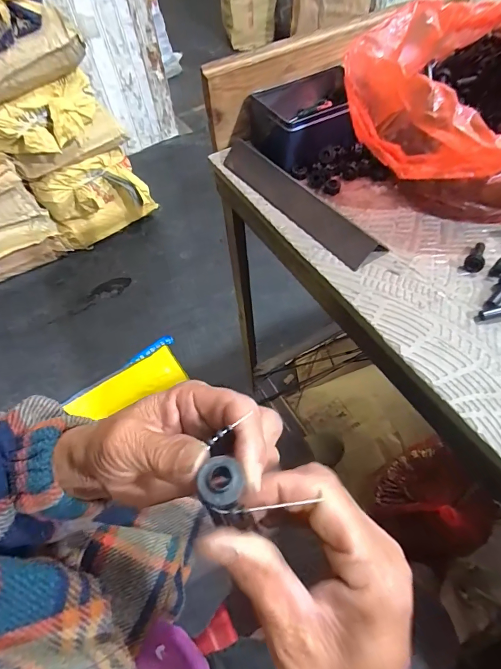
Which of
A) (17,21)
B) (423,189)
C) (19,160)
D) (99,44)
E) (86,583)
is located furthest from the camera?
(99,44)

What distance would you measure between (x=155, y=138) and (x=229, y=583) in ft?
7.396

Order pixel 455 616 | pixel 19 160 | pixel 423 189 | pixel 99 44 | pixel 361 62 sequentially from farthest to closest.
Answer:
pixel 99 44 → pixel 19 160 → pixel 455 616 → pixel 423 189 → pixel 361 62

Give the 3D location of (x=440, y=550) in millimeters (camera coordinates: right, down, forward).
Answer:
(457, 518, 876)

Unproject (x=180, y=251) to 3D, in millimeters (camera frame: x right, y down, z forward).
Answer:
(-316, -374, 1644)

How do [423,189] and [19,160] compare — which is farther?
[19,160]

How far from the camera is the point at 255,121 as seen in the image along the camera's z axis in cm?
50.1

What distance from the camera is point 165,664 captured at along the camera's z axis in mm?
313

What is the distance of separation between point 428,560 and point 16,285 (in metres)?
1.724

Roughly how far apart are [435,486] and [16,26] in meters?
1.701

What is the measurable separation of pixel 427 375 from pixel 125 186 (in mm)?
1484

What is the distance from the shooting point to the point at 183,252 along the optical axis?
163.5cm

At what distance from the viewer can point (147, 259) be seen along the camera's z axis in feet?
5.277

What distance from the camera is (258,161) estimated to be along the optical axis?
0.456m

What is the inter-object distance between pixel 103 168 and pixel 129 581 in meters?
1.544

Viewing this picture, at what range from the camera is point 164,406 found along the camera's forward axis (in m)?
0.191

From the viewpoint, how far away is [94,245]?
1.652 meters

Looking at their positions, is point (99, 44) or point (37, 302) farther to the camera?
point (99, 44)

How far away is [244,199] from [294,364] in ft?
2.502

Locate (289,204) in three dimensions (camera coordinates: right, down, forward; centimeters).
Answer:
(4.5, -14.9, 41.5)

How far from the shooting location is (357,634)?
0.131m

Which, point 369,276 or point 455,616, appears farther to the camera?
point 455,616

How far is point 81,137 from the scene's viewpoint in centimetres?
133.9
